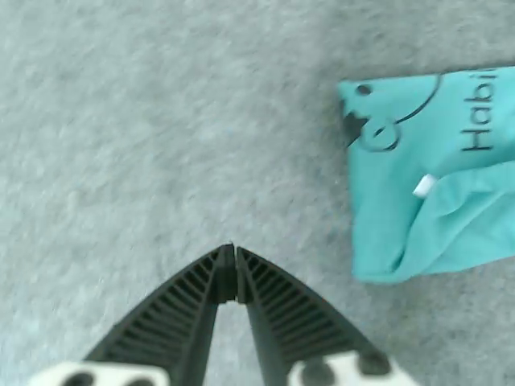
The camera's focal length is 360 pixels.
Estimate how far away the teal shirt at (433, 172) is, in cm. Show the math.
True size ≈ 13.4 cm
Opposite edges: (426, 75), (442, 271)
Size in the image = √((442 − 426)² + (271 − 75)²) = 197 px
Distance = focal length × true size ÷ size in the image = 360 × 13.4 ÷ 197 = 24.5 cm
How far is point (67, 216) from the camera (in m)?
0.290
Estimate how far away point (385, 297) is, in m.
0.274
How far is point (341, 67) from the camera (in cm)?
27.9
